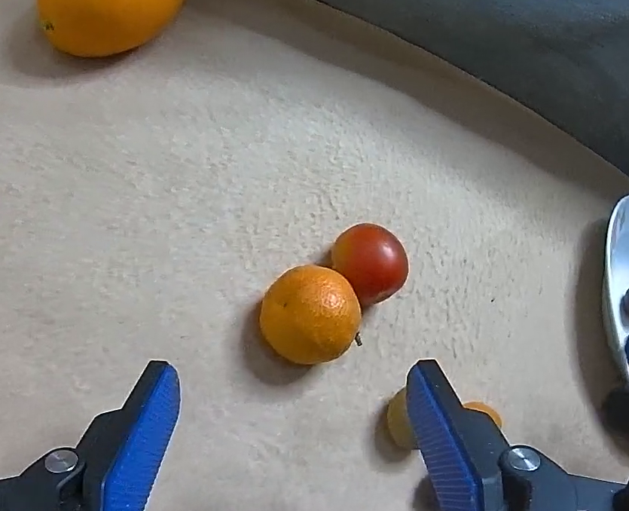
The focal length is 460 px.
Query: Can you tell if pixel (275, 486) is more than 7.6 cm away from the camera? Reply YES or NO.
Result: YES
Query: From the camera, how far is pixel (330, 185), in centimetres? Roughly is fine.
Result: That's 21 cm.
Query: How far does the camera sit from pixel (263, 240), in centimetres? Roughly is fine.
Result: 19 cm.
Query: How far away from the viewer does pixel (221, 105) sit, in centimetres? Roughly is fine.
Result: Maybe 21 cm.
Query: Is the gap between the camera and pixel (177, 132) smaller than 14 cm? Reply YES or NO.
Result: NO
